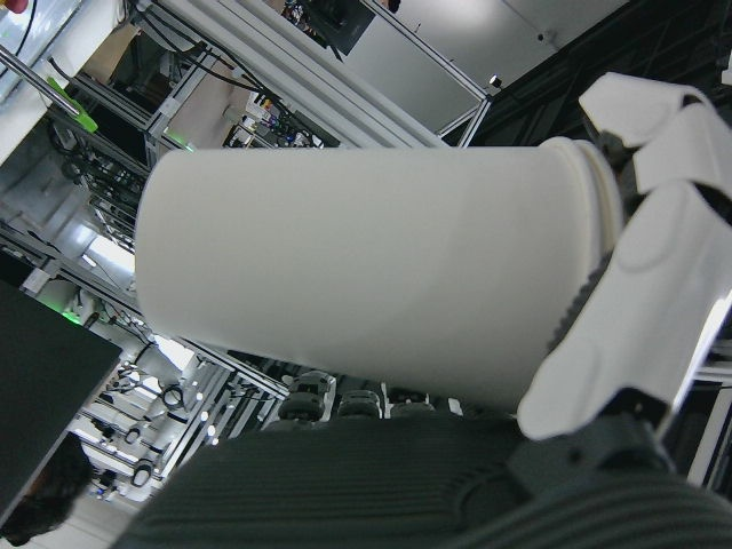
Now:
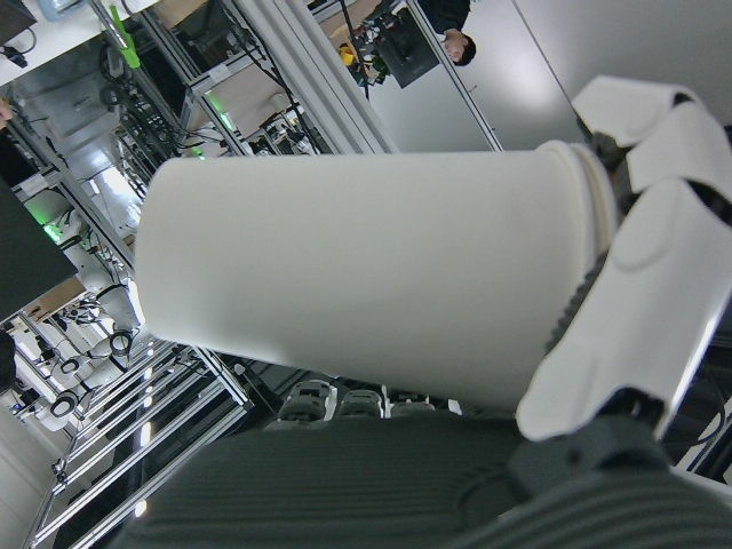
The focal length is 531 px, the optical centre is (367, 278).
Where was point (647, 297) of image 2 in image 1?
moved
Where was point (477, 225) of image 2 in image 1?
moved
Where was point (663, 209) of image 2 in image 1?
moved
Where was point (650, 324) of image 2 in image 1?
moved
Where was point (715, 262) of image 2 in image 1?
moved
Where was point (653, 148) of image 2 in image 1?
moved
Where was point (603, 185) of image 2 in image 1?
moved
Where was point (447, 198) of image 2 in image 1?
moved
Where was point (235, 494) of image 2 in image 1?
on the gripper
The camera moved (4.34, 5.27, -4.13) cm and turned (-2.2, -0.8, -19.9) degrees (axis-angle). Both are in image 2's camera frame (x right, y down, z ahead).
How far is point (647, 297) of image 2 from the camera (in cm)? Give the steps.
In image 1: it moved, so can't triangulate
Estimated depth ≈ 7.6 cm
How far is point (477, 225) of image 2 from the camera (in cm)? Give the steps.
In image 1: it moved, so can't triangulate
Estimated depth ≈ 11.2 cm
